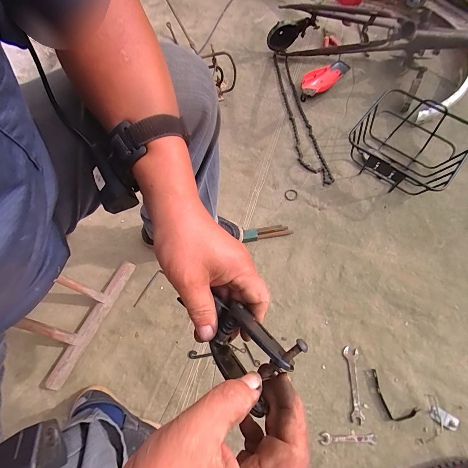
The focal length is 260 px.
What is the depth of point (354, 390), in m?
0.596
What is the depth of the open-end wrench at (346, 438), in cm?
56.2
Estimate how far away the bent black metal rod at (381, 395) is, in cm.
57.8
